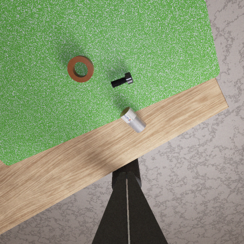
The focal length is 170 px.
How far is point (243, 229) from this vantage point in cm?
209.6

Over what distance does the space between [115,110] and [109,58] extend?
124 millimetres

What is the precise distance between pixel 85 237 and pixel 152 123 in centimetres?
225.2

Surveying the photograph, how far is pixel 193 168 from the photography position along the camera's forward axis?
1658mm

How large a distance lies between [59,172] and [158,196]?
60.94 inches

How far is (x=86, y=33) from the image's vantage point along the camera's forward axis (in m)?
0.354

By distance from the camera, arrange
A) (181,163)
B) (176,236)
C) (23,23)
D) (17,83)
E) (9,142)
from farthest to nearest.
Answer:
(176,236)
(181,163)
(9,142)
(17,83)
(23,23)

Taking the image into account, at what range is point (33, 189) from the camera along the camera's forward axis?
54.9cm

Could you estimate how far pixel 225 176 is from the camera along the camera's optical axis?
1.708 m

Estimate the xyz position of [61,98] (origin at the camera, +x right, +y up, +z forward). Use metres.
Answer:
(-0.144, 0.057, 0.415)

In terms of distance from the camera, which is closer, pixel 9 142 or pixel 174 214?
pixel 9 142

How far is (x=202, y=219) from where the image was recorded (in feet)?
6.556

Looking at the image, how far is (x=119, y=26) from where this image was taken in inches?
13.74

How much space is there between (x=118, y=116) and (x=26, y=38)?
0.258 meters

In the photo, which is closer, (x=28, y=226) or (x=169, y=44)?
(x=169, y=44)

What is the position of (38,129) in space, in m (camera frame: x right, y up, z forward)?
(-0.215, -0.019, 0.451)

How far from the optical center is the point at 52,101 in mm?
418
